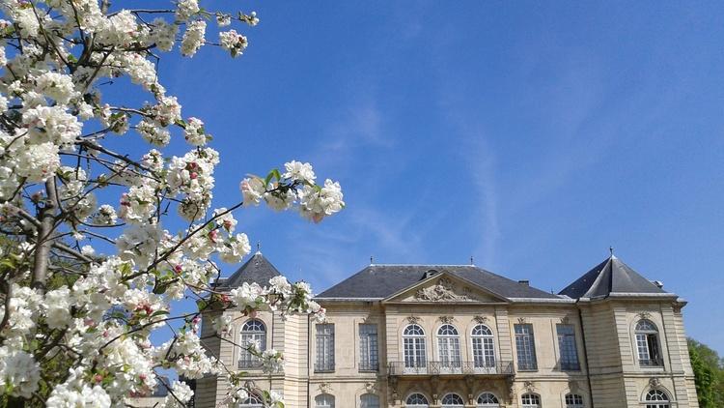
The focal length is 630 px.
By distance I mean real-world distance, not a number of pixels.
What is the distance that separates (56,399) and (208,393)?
1846 centimetres

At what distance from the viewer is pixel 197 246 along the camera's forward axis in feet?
15.0

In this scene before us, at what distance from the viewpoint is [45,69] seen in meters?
4.58

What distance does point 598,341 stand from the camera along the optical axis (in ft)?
72.5

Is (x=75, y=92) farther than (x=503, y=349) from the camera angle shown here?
No

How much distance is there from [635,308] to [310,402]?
465 inches

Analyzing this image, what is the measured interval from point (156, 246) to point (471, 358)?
1918cm

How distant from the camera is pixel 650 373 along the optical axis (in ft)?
69.9

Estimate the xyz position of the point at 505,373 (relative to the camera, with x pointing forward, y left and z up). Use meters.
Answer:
(21.00, -4.81, -5.69)

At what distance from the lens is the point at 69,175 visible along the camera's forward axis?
190 inches

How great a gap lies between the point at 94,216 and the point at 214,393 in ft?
52.1

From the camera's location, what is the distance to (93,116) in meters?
5.04

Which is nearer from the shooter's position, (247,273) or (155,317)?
(155,317)

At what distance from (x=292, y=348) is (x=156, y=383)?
17616 mm

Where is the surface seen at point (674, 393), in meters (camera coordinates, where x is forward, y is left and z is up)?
(21.16, -10.56, -6.38)

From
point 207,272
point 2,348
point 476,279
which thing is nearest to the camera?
point 2,348

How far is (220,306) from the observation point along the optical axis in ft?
15.9

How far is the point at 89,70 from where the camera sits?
4.91 m

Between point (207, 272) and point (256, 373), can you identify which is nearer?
point (207, 272)

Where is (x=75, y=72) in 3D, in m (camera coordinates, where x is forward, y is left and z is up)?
(4.85, 2.22, 1.02)

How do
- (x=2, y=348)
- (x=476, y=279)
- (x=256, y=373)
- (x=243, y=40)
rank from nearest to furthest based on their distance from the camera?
(x=2, y=348) → (x=243, y=40) → (x=256, y=373) → (x=476, y=279)

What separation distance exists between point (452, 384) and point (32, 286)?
18.6 m

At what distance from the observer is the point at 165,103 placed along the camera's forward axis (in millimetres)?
5445
